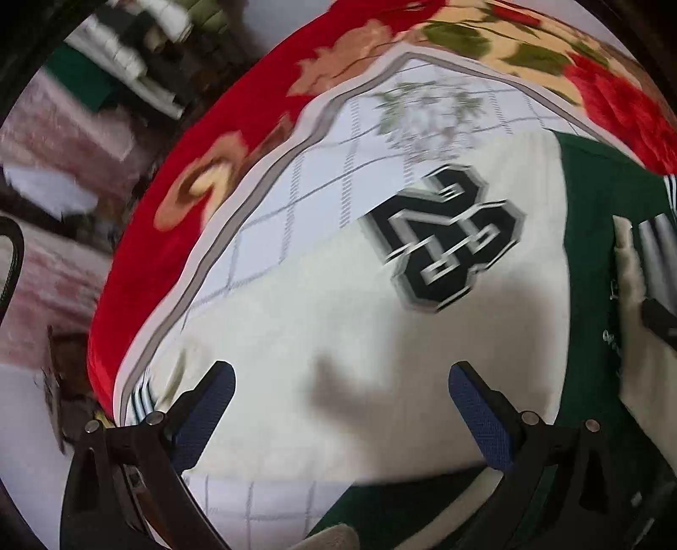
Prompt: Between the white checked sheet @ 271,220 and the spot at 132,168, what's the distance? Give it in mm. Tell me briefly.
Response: It's about 1399 mm.

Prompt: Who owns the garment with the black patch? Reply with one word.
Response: Unknown

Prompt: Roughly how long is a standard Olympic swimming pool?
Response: 50 metres

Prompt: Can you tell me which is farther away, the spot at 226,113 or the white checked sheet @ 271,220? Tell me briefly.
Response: The spot at 226,113, by depth.

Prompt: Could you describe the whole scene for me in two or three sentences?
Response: A cream and dark green jacket with a black letter patch is spread out on a white checked cloth, with a red floral blanket behind it. Two dark gripper fingers with blue pads reach in from the bottom of the view. Some clothes and clutter can be seen in the dim background at the upper left.

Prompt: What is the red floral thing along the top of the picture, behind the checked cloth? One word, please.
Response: Blanket

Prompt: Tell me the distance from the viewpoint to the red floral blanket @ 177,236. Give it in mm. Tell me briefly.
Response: The camera is 270 mm from the red floral blanket @ 177,236.

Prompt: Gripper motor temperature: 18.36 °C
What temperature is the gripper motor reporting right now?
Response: The gripper motor is reporting 18.36 °C.

